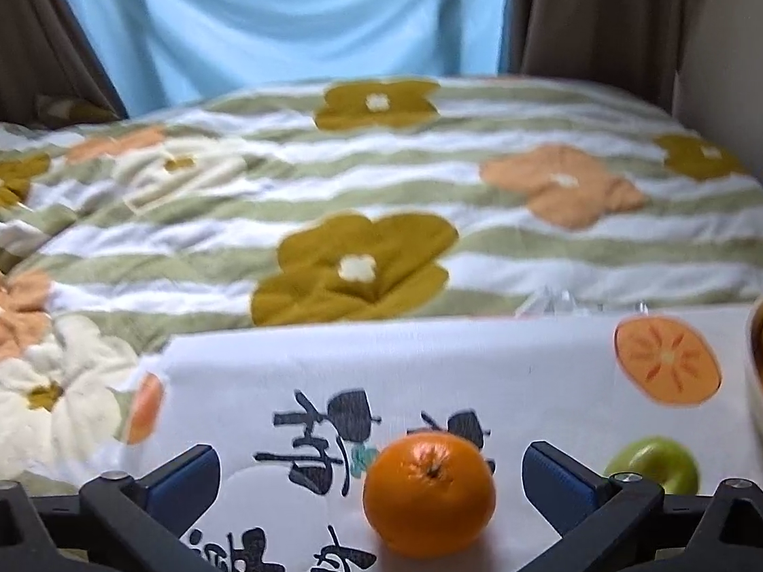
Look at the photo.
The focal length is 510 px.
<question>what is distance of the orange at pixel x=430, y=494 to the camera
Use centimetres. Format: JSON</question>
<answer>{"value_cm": 20.7}</answer>
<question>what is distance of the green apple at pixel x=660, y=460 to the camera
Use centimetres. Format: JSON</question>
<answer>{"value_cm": 20.7}</answer>
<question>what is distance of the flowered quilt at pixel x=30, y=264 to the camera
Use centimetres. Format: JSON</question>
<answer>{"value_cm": 74.9}</answer>
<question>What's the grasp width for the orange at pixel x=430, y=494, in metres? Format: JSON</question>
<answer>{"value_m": 0.060}</answer>
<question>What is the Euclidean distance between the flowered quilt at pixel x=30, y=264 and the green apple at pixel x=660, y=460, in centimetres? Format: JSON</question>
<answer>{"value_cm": 93.9}</answer>
